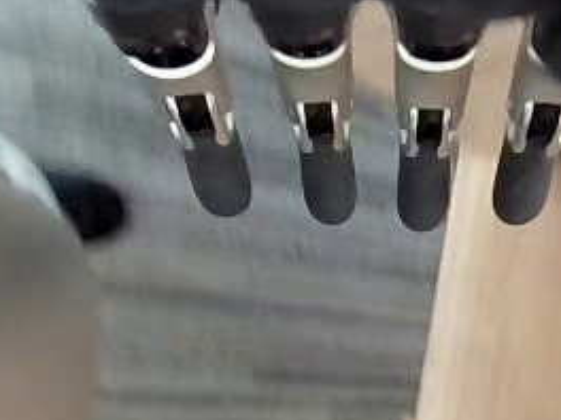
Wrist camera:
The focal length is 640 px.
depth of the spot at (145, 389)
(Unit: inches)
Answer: roughly 24.9 in
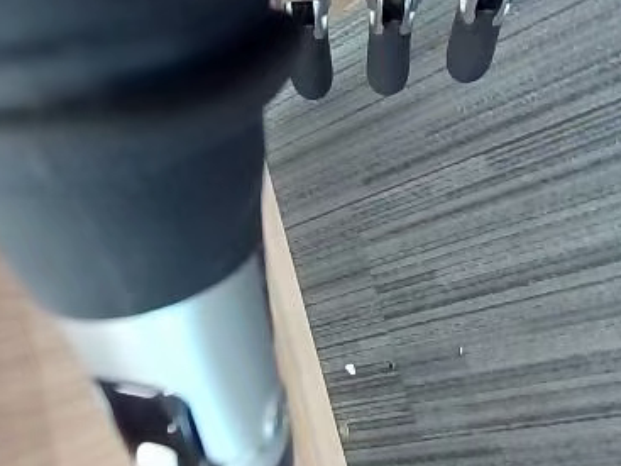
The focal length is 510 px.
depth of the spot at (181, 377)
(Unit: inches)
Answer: roughly 3.0 in
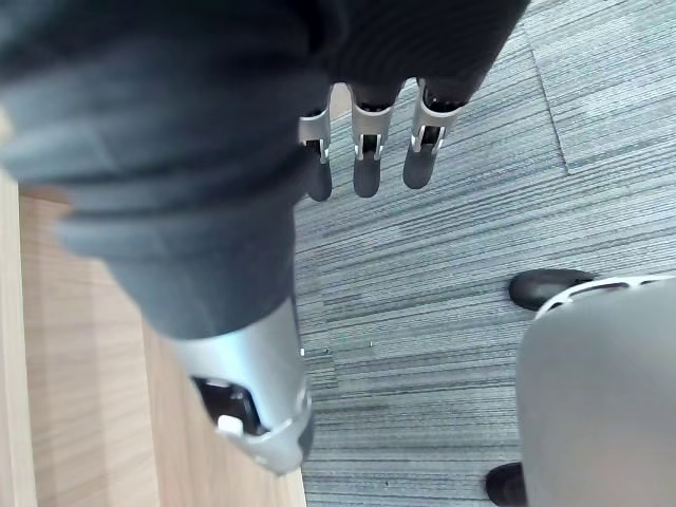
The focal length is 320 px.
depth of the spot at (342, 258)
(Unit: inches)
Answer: roughly 26.2 in
